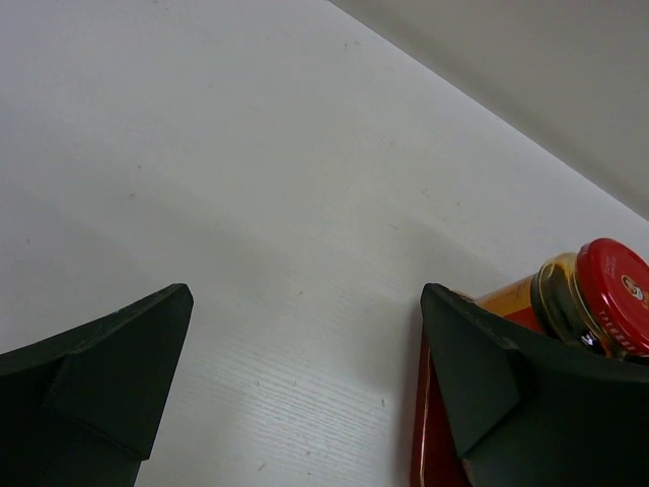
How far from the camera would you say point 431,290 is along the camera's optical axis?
14.1cm

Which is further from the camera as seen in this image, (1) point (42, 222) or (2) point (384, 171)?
(2) point (384, 171)

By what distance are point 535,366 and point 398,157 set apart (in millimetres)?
344

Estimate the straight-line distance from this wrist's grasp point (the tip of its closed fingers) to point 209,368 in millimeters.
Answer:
113

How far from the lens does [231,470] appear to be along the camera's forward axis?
212 mm

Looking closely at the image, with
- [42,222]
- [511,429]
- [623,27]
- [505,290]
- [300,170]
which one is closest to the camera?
[511,429]

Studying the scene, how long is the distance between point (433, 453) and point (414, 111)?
13.69 inches

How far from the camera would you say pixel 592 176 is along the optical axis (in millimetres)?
590

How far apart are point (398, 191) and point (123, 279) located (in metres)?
0.25

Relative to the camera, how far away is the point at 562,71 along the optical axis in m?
0.49

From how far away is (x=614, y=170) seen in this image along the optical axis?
57.7 centimetres

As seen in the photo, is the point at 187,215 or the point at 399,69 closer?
the point at 187,215

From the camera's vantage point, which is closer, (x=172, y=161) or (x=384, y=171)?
(x=172, y=161)

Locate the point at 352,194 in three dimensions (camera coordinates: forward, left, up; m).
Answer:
(0.344, -0.031, 0.048)

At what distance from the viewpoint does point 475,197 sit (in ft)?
1.39

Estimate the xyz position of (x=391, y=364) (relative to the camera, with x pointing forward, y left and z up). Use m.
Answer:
(0.286, -0.054, -0.084)

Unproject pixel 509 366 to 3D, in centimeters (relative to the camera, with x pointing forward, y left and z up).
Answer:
(8.1, -4.0, -2.4)

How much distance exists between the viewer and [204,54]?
0.34m

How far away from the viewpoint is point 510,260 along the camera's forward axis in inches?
15.80

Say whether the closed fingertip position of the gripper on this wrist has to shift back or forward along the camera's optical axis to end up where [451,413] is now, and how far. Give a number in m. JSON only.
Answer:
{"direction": "back", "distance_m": 0.031}

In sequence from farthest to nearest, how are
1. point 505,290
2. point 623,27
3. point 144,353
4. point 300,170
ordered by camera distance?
point 623,27
point 300,170
point 505,290
point 144,353

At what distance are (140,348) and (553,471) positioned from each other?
101 millimetres

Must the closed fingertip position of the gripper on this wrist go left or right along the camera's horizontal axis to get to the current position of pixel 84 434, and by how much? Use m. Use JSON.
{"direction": "left", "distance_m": 0.046}

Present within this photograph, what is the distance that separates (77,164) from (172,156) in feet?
0.20

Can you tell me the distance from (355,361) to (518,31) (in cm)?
45.2

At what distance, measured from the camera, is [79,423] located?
0.272 feet

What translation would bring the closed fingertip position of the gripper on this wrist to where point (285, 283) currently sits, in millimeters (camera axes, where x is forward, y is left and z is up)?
(127, 17, -7)
